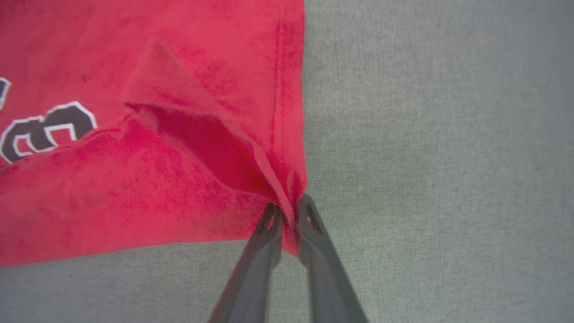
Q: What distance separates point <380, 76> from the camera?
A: 152 mm
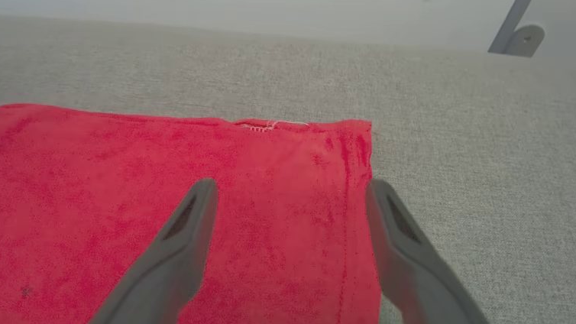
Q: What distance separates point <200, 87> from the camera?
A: 255 mm
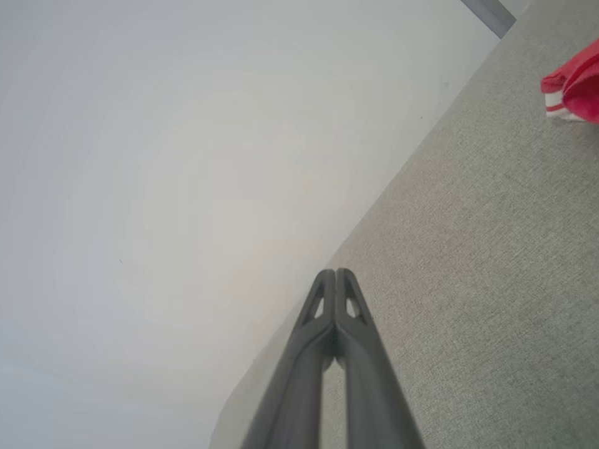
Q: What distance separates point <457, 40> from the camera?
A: 471 mm
